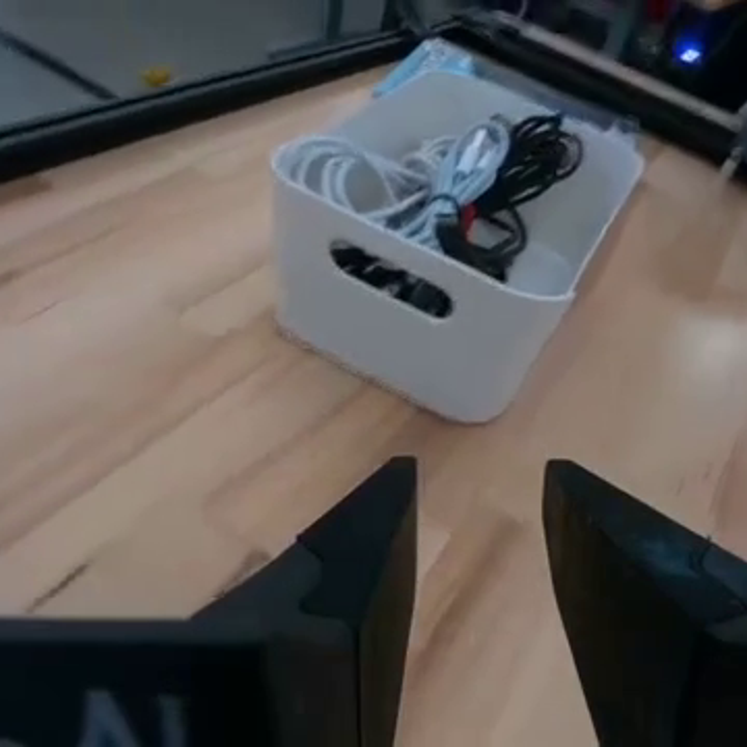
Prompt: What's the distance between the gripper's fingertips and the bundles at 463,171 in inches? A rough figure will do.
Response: 9 in

